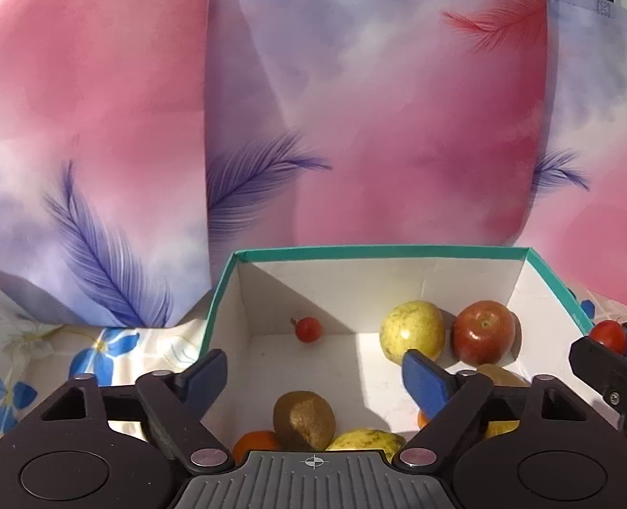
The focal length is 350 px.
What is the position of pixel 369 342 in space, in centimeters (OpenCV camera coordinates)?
(5.7, 9.0, 35.3)

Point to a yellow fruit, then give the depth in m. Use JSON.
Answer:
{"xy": [413, 332], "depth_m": 0.295}

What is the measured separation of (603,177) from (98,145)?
0.595 metres

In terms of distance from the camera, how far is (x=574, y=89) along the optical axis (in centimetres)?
32.4

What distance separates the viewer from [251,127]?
1.085 ft

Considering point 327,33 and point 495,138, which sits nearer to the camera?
point 327,33

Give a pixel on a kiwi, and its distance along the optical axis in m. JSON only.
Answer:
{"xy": [304, 421], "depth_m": 0.224}

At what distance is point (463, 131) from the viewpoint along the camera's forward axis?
13.96 inches

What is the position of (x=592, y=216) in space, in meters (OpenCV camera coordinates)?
(0.383, -0.056, 0.375)

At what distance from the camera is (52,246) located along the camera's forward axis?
1.040 ft

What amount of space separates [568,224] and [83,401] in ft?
1.761

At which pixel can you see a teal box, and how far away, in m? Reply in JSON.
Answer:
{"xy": [407, 252], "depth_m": 0.309}

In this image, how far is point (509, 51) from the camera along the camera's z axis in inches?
11.84

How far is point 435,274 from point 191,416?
287 millimetres

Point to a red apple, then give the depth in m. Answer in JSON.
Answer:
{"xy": [483, 339], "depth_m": 0.300}

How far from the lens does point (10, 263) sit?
0.311m

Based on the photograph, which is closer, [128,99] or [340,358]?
[128,99]

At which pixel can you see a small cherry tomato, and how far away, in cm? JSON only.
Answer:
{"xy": [308, 328], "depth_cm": 34.5}

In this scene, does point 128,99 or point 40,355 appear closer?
point 128,99

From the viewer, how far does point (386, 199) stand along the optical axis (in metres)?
0.393

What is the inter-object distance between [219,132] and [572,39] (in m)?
0.444

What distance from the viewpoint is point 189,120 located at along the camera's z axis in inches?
11.55
